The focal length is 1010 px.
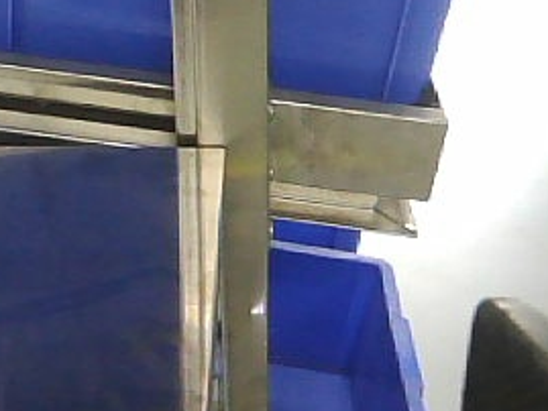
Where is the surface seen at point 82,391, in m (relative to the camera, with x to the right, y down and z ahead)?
(-0.093, 0.091, 0.494)

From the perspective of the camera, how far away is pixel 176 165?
0.69 meters

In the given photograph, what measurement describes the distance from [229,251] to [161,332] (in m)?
0.22

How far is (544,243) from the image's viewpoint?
227.1 centimetres

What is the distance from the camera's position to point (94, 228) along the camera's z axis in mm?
621

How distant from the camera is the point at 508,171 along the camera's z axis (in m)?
2.54

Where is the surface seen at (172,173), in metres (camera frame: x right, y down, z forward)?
(-0.069, -0.021, 0.682)

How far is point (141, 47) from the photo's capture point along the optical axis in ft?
2.53

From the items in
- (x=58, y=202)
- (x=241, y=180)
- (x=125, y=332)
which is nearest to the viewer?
(x=125, y=332)

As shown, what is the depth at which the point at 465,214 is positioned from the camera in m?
2.37

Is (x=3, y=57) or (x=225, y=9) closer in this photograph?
(x=225, y=9)

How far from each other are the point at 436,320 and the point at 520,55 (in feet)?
4.55

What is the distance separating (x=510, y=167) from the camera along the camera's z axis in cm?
255.5

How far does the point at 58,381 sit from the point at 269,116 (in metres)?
0.28

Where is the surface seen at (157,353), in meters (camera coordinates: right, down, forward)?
(-0.060, 0.076, 0.522)

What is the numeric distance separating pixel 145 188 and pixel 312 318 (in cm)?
84.4

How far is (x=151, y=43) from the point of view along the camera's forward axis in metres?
0.77

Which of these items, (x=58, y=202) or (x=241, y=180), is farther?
(x=241, y=180)

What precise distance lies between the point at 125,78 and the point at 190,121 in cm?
7.5

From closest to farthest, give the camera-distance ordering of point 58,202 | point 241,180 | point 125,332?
point 125,332, point 58,202, point 241,180

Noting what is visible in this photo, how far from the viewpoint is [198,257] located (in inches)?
23.61

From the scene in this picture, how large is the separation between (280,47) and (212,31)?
12.7 centimetres
